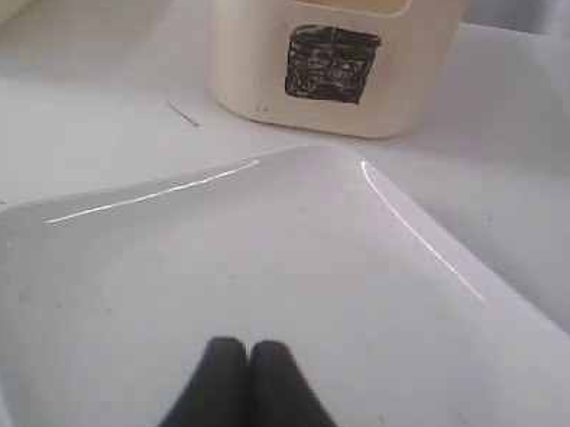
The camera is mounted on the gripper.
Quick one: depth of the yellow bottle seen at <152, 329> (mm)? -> Not found
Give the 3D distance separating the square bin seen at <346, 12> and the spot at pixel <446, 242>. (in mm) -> 138 millimeters
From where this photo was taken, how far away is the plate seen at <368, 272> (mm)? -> 381 millimeters
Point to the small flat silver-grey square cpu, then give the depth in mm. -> Small flat silver-grey square cpu not visible
